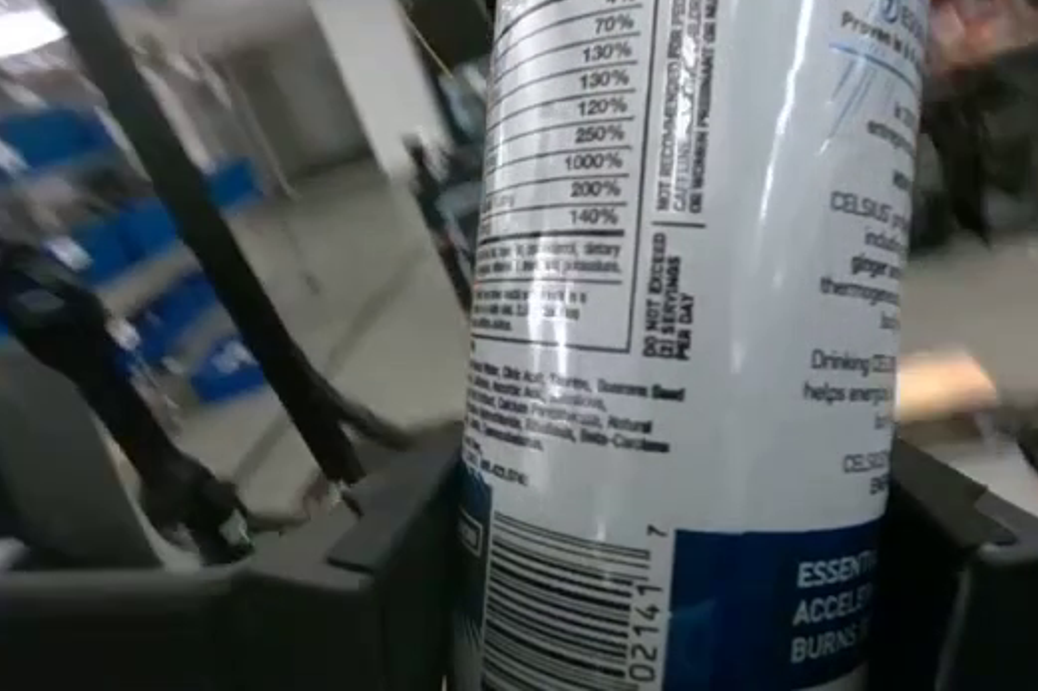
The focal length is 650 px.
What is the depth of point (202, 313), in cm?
414.5
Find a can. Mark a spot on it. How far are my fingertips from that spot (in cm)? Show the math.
Where the fingertips would meet: pixel (613, 446), depth: about 10.9 cm
Can: pixel (694, 249), depth: about 6.4 cm
Ahead = object depth - fingertip depth = 6.4 - 10.9 = -4.5 cm
Right of the fingertips: about 0.4 cm
Down from the fingertips: about -2.7 cm
Total distance = sqrt(ahead^2 + right^2 + down^2) = sqrt((-4.5)^2 + 0.4^2 + (-2.7)^2) = 5.3 cm
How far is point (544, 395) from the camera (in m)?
0.07
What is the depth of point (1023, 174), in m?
2.60
